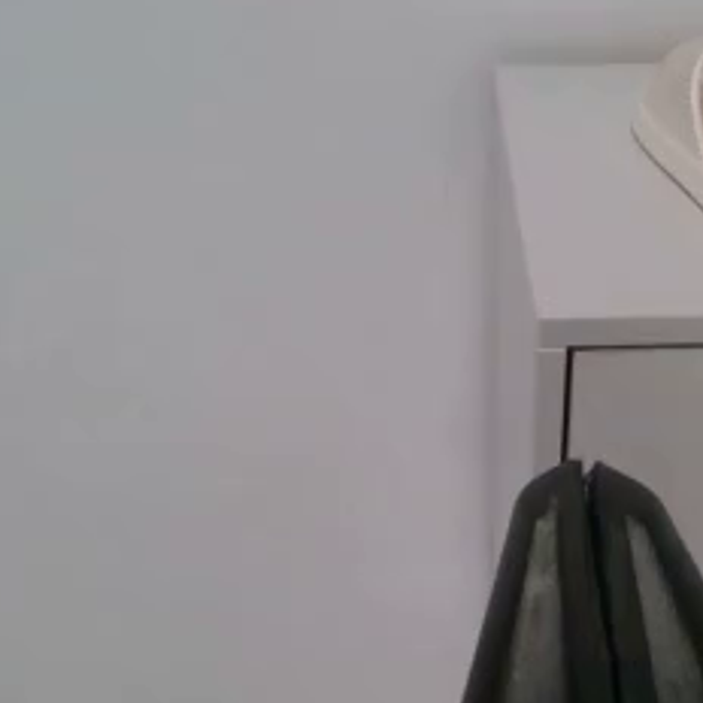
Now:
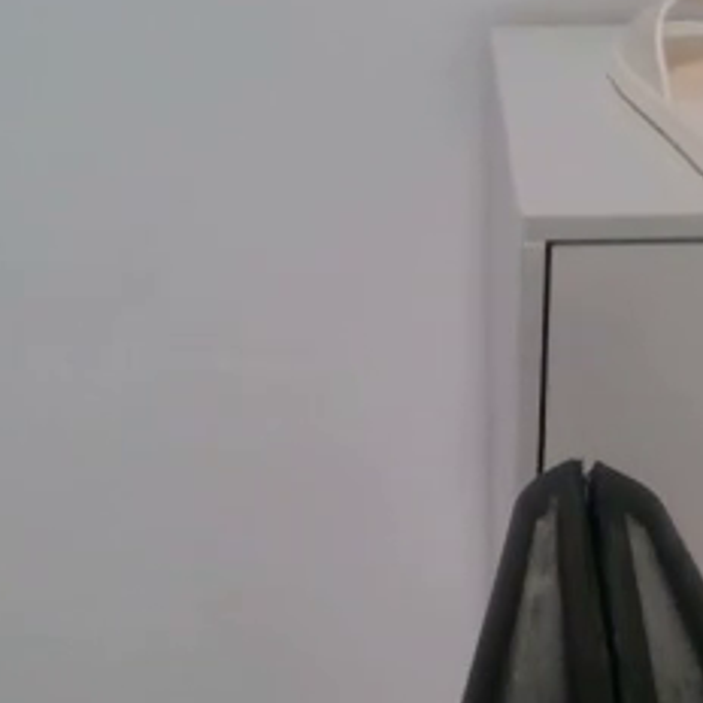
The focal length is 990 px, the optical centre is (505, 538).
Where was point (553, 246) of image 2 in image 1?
[575, 352]
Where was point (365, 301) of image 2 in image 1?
[357, 360]
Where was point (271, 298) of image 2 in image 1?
[254, 356]
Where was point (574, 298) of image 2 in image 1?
[600, 405]
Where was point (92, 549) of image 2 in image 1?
[62, 619]
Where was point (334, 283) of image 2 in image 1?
[324, 340]
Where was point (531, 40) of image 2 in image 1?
[544, 82]
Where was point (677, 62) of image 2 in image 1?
out of view
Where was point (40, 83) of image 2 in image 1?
out of view
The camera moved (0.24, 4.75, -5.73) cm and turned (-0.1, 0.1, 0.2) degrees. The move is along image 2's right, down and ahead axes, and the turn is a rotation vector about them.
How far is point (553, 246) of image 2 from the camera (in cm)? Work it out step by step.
Same point in image 1: (575, 352)
Lens distortion: small
Without the rotation = (575, 352) rotated by (0.1, -0.1, -0.2) degrees = (573, 350)
Shift in y = 350 - 246 = 104 px
Pixels from centre = 350 - 538 = -188 px
Depth = (focal length · move down - pixels from centre · move ahead) / shift = (990 · 4.75 - (-188) · (-5.73)) / 104 = (4702.5 - 1077.24) / 104 = 3625.26 / 104 = 34.9 cm
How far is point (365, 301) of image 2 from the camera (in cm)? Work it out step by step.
Same point in image 1: (357, 360)
Lens distortion: small
Without the rotation = (357, 360) rotated by (0.1, -0.1, -0.2) degrees = (355, 359)
Shift in y = 359 - 301 = 58 px
Pixels from centre = 359 - 538 = -179 px
Depth = (focal length · move down - pixels from centre · move ahead) / shift = (990 · 4.75 - (-179) · (-5.73)) / 58 = (4702.5 - 1025.67) / 58 = 3676.83 / 58 = 63.4 cm
